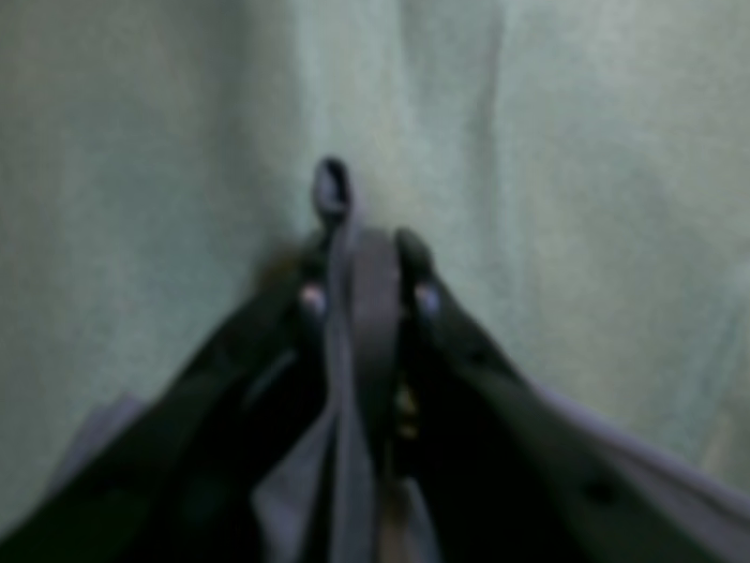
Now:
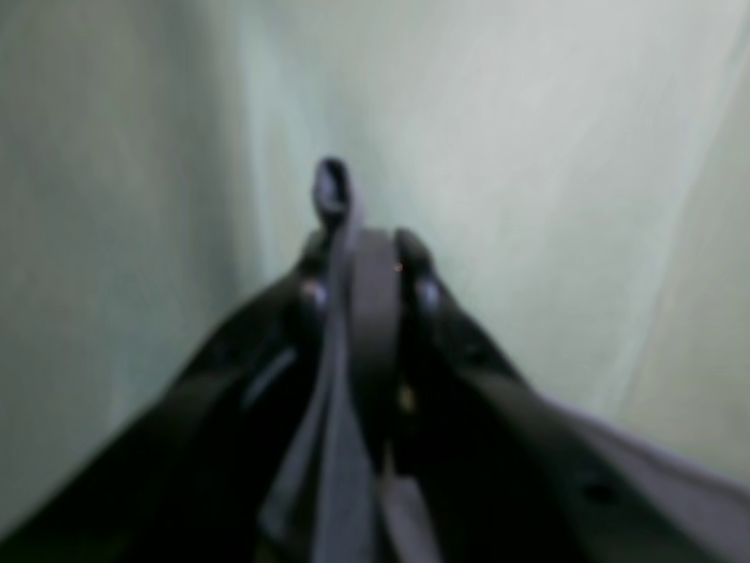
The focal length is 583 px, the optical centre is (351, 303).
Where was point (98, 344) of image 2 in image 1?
[41, 101]
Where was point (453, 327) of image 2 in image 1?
on the gripper
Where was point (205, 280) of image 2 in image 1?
[199, 15]
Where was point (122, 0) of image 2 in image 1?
out of view
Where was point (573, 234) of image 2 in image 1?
out of view
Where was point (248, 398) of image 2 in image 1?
on the gripper
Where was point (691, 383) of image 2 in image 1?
out of view
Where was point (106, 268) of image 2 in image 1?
out of view
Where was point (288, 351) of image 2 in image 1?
on the gripper
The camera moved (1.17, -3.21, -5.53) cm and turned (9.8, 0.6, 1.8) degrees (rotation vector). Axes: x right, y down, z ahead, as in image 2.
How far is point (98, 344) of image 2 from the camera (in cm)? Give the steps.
Match in image 1: (41, 101)
Lens distortion: small
Corrected for the turn = (41, 101) rotated by (-9.8, -0.6, -1.8) degrees = (42, 216)
Shift in y = 216 - 344 = -128 px
Pixels from centre = 216 - 303 = -87 px
Depth = (focal length * move down - pixels from centre * move ahead) / shift = (583 * (-3.21) - (-87) * (-5.53)) / (-128) = (-1871.43 - 481.11) / (-128) = -2352.54 / (-128) = 18.4 cm
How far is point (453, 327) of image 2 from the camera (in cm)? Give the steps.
Match in image 1: it moves with the camera, so can't triangulate
Depth: about 9.7 cm
